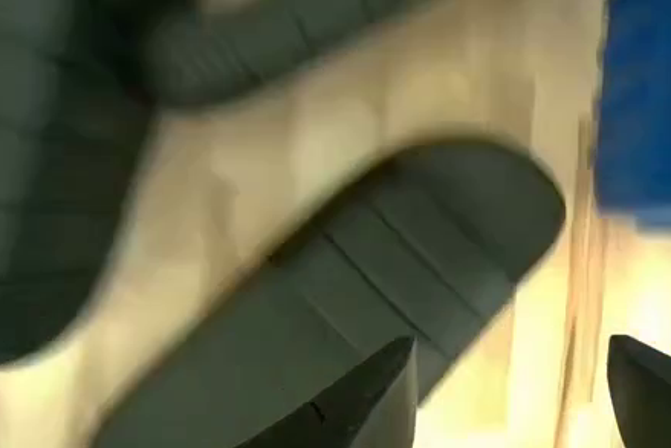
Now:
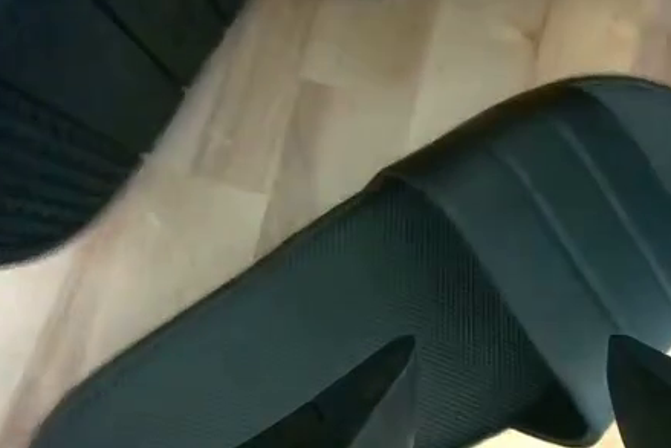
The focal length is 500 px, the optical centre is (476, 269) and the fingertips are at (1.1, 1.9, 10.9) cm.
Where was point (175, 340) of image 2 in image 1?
[173, 366]
